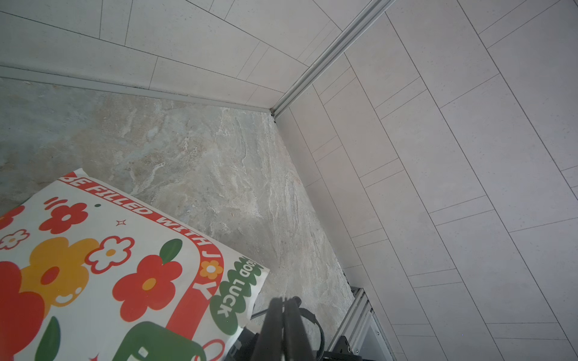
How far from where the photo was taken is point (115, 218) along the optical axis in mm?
201

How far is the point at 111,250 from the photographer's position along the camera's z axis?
0.586 feet

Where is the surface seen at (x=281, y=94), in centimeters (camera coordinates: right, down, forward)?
(0.3, -34.8, 77.0)

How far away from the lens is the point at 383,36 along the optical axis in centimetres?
57.5

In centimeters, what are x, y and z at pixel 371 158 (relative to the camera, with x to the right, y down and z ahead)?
(29.7, -9.9, 65.1)

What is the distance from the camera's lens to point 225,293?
17.2 centimetres

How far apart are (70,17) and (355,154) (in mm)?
703

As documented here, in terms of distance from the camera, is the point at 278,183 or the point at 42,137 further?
the point at 278,183

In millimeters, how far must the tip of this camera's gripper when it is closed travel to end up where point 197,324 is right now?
97

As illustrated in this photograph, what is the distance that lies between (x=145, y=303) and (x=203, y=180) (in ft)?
1.127

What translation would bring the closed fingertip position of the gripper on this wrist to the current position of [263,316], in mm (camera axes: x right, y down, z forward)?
(-34, 205, 349)

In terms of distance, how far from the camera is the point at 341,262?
2.565ft

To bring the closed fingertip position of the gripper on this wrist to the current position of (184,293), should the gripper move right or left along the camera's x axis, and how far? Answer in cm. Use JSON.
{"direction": "left", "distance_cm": 7.7}

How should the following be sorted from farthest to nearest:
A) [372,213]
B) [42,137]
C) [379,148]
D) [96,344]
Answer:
[372,213], [379,148], [42,137], [96,344]

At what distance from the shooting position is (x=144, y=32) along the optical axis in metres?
0.383

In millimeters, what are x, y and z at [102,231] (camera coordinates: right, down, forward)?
(-167, 35, 190)

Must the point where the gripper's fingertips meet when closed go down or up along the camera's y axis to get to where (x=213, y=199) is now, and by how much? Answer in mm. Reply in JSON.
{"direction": "up", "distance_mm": 33}

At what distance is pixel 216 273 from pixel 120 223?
10.9 cm

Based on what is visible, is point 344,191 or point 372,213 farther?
point 344,191

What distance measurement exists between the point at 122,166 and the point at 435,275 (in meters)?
0.835

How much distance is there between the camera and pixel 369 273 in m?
0.722

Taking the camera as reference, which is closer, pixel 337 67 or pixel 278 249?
pixel 278 249

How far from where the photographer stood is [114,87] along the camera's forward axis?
0.419 meters

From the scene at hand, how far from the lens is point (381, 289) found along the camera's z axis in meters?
0.704

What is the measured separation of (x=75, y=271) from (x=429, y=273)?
78.0cm

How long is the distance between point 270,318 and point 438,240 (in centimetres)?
68.9

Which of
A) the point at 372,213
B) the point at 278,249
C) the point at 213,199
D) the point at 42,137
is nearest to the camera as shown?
the point at 42,137
